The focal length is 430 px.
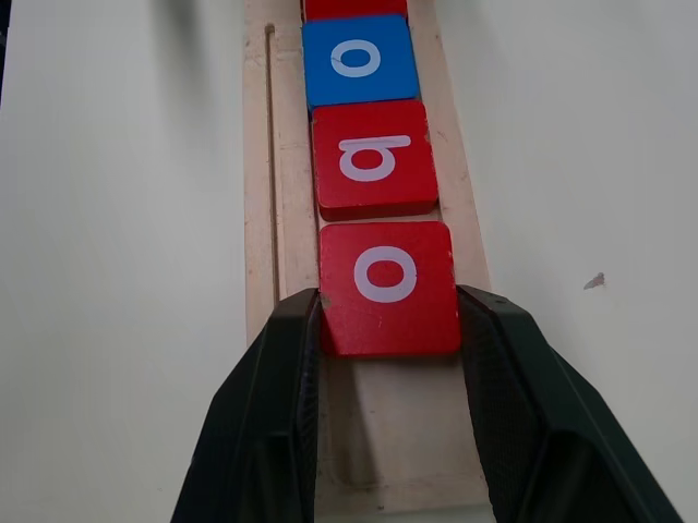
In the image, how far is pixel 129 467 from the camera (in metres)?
0.10

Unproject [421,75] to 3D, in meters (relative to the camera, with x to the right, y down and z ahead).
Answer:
(0.022, -0.052, 0.120)

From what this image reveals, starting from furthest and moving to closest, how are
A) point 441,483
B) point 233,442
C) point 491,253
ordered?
point 491,253
point 441,483
point 233,442

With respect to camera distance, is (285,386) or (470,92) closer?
(285,386)

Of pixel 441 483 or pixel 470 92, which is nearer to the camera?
pixel 441 483

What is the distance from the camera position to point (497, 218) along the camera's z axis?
0.12 m

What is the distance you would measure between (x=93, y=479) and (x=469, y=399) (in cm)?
9.1

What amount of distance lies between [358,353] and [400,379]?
1.3 cm

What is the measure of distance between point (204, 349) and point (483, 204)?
83mm

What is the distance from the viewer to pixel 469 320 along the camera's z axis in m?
0.08

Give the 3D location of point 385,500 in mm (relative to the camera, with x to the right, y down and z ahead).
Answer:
(9, 50, 89)

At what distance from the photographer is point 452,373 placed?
0.10m

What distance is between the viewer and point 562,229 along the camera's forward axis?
0.11m

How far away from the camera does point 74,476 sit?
10.3cm

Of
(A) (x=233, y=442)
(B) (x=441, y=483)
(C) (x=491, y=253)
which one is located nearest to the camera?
(A) (x=233, y=442)

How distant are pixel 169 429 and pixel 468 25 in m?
0.14

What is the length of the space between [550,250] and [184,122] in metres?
0.11

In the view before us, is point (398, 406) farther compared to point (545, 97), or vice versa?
point (545, 97)

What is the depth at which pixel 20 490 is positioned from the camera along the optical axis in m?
0.10

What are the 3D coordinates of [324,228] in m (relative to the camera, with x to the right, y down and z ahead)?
(-0.004, -0.008, 0.102)

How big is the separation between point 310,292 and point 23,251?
9.0 cm

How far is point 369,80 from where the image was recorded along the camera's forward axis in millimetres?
115

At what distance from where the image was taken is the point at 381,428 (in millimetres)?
94
